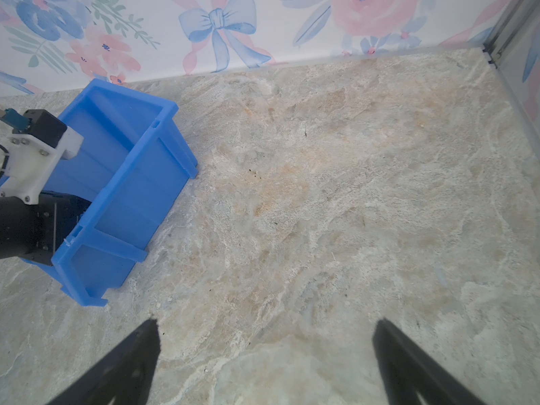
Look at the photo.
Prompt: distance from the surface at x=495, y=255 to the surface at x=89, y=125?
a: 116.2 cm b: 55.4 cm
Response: b

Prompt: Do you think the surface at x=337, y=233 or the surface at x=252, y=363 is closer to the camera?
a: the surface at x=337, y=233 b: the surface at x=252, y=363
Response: b

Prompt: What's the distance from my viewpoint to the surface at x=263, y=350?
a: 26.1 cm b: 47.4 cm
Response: a

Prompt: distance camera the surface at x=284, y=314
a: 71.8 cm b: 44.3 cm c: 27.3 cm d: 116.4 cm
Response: c

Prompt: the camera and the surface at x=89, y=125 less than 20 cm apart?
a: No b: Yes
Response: a

